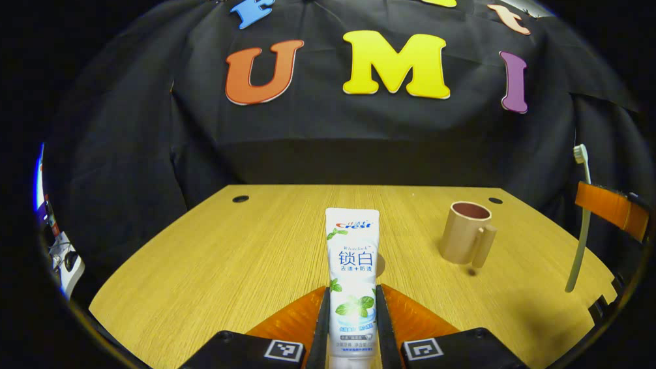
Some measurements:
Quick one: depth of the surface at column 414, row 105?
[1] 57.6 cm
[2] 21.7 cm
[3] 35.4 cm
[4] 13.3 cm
[1]
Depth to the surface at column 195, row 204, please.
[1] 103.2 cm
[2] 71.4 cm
[2]
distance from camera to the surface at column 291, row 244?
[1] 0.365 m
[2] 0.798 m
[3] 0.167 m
[1]
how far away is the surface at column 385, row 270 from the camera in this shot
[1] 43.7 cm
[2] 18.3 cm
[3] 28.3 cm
[3]
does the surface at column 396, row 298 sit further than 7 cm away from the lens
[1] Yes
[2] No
[1]
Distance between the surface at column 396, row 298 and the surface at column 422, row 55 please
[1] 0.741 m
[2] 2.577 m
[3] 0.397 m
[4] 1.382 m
[1]
